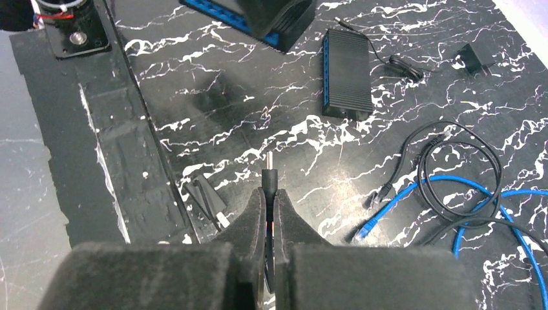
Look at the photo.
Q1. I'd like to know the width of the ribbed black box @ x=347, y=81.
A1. The span of the ribbed black box @ x=347, y=81 from edge to edge is 6.8 cm.

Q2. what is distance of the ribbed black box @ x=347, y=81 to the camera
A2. From where the picture was taken, the ribbed black box @ x=347, y=81 is about 40.6 cm away.

